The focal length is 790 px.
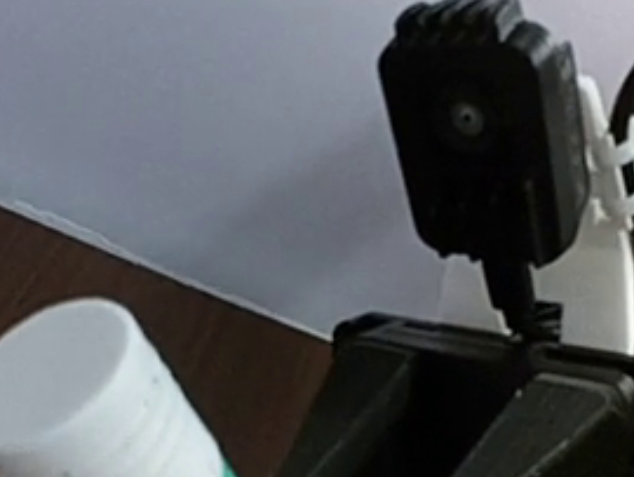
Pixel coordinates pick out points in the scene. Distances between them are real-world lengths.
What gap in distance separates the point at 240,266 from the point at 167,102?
0.18 meters

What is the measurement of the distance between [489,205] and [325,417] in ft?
0.18

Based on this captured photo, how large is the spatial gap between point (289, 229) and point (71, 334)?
28.08 inches

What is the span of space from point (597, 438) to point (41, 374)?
0.352ft

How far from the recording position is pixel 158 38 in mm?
734

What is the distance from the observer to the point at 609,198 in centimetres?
16.5

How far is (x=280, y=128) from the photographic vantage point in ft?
2.48

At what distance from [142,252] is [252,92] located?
212 mm

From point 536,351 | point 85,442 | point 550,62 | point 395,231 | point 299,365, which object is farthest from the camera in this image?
point 395,231

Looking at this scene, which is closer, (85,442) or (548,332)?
(85,442)

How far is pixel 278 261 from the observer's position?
0.81m

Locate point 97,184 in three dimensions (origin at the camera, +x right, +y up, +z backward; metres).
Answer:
(-0.227, 0.055, -0.799)

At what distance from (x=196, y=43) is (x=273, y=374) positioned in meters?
0.32

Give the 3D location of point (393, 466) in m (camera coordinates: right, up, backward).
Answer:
(0.016, -0.049, -0.165)

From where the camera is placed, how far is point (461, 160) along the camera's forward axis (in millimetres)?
158

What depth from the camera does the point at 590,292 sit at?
17.3 cm

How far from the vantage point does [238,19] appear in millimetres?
720

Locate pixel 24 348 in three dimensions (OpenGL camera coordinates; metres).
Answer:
(-0.032, -0.012, -0.082)

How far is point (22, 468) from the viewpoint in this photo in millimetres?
73

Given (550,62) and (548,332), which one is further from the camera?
(548,332)

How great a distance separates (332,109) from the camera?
2.440 ft

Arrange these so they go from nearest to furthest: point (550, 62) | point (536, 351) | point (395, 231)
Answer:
point (550, 62), point (536, 351), point (395, 231)
